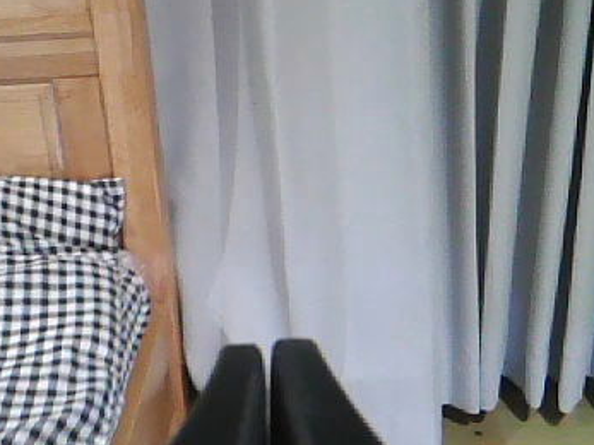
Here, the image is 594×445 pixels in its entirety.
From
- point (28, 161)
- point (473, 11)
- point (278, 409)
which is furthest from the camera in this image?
point (473, 11)

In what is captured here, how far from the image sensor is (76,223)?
1139 mm

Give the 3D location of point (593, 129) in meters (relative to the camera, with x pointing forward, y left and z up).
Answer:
(1.337, -0.457, 0.145)

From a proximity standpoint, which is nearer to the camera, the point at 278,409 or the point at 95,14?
the point at 278,409

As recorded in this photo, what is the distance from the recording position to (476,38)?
1310 millimetres

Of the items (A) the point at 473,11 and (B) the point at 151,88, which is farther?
(A) the point at 473,11

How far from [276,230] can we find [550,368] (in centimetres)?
63.6

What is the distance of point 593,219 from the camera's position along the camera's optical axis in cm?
140.5

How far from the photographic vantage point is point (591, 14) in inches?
50.38

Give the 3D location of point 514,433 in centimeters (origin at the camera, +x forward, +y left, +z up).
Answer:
(157.2, -38.9, -37.8)

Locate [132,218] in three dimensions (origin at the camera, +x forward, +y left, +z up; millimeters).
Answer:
(1183, 229, 6)

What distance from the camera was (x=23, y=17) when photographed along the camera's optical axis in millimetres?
1082

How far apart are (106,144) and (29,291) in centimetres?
25.1

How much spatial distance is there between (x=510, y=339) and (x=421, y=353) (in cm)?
30.2

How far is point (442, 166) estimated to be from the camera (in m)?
1.372

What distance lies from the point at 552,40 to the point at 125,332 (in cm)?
79.0

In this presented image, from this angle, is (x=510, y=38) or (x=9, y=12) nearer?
(x=9, y=12)

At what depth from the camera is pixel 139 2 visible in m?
1.090

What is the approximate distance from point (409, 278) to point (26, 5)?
2.207ft

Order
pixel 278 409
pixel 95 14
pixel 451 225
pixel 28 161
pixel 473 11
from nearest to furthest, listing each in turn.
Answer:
pixel 278 409 → pixel 95 14 → pixel 28 161 → pixel 473 11 → pixel 451 225

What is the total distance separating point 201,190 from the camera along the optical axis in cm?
127.7

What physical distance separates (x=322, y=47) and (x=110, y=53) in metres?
0.304

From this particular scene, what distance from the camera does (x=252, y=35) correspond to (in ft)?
3.853
